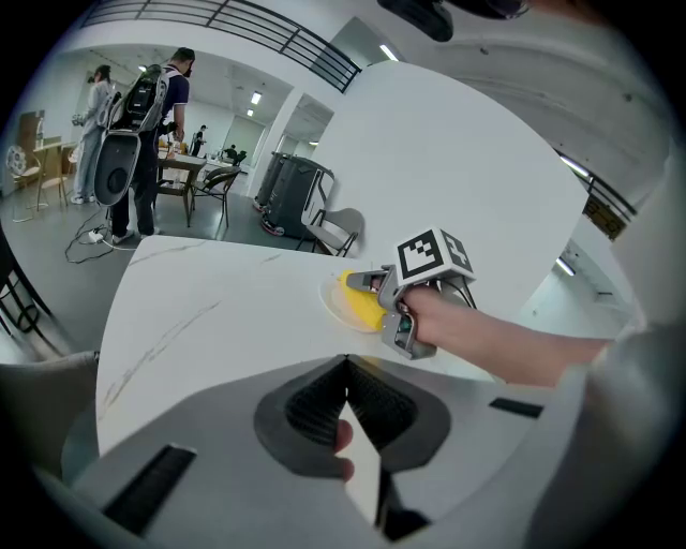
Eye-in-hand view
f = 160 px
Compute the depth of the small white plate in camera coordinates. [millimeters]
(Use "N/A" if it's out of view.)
297 millimeters
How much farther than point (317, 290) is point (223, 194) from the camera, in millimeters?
1133 millimeters
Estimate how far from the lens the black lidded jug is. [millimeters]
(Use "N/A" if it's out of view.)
N/A
